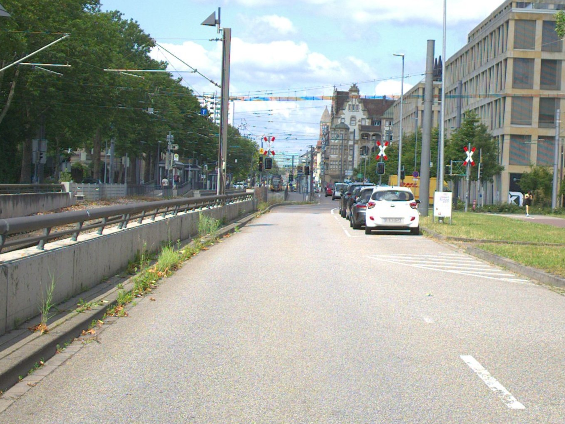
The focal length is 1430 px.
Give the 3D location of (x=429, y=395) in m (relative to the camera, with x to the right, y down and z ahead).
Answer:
(1.12, 1.39, 10.90)

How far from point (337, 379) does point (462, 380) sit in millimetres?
1030

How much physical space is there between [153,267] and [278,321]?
7.09m

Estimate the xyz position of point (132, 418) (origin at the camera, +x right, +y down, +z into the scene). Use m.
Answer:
(-1.02, 1.39, 9.75)

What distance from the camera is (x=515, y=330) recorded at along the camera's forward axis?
1597 cm

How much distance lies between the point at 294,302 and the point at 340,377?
7.50 metres

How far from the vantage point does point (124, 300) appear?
58.0 ft

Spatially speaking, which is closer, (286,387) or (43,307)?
(286,387)

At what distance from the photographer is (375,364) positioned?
500 inches

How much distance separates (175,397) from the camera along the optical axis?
34.9 ft

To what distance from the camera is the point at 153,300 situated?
18.8m

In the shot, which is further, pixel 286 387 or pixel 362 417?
pixel 286 387

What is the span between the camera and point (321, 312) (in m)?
17.7

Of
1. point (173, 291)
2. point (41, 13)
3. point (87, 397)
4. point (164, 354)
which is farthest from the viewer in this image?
point (41, 13)

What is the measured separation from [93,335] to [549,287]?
1062cm

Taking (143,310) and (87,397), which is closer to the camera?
(87,397)

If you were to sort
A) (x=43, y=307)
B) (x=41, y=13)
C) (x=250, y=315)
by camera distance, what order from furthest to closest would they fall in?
(x=41, y=13)
(x=250, y=315)
(x=43, y=307)

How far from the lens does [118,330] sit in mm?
15244

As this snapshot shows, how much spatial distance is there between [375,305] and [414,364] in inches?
245

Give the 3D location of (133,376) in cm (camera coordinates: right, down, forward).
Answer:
(-121, 133, 1170)

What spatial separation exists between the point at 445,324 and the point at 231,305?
3.26m

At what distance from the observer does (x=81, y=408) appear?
1002 cm

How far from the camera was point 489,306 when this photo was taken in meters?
19.2
